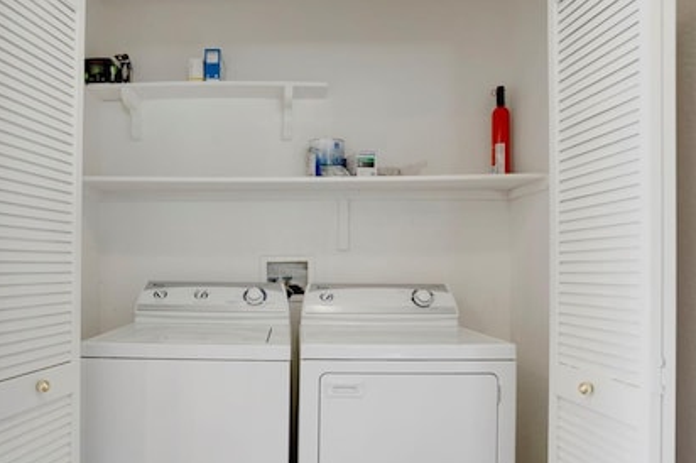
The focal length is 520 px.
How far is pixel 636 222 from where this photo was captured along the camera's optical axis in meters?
1.30

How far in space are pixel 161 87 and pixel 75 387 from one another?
1319mm

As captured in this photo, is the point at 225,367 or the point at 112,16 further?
the point at 112,16

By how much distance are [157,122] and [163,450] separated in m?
1.51

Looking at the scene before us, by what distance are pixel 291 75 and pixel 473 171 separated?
963 mm

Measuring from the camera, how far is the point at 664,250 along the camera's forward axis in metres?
1.25

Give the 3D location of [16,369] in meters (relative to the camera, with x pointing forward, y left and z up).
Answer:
(1.23, 0.86, -0.36)

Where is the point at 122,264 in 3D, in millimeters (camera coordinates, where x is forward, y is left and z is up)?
(2338, 1069, -155)

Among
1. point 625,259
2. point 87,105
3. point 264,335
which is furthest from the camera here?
point 87,105

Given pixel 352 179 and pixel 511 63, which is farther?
pixel 511 63

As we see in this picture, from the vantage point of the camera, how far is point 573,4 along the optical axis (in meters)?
1.57

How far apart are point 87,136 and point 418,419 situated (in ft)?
6.12

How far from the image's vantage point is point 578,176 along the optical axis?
1.51 metres

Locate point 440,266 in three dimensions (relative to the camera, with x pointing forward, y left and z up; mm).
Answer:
(2480, -412, -165)

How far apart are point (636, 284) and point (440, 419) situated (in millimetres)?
711

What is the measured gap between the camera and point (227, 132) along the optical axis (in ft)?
8.03

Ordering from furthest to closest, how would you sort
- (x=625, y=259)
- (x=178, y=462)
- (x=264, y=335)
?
1. (x=264, y=335)
2. (x=178, y=462)
3. (x=625, y=259)

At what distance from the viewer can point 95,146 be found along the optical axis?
235cm

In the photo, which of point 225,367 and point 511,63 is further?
point 511,63

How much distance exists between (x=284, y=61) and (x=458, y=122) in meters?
0.86

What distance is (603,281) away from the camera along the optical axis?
1.39 meters

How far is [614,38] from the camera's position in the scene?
4.60 feet

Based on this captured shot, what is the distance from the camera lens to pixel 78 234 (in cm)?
153
